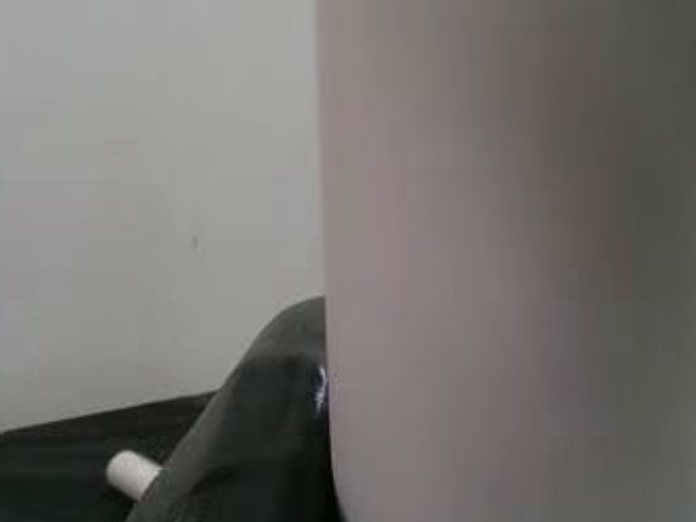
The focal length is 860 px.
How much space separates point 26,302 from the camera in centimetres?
71.6

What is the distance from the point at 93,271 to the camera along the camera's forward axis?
739 millimetres

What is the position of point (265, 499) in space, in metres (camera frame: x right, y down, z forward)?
(-0.005, 0.016, 0.057)

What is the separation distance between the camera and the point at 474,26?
5.1 cm

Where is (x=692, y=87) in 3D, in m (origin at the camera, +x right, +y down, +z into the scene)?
(0.021, -0.011, 0.051)

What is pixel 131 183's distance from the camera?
736 millimetres

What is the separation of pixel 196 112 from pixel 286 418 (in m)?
0.71

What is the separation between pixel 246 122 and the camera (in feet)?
2.55

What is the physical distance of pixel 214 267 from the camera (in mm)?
799

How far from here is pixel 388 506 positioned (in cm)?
5.7

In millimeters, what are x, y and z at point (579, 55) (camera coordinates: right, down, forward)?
(14, -12, 50)

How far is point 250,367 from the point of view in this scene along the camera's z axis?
7.0cm

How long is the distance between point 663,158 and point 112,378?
0.77 metres

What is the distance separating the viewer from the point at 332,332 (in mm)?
59
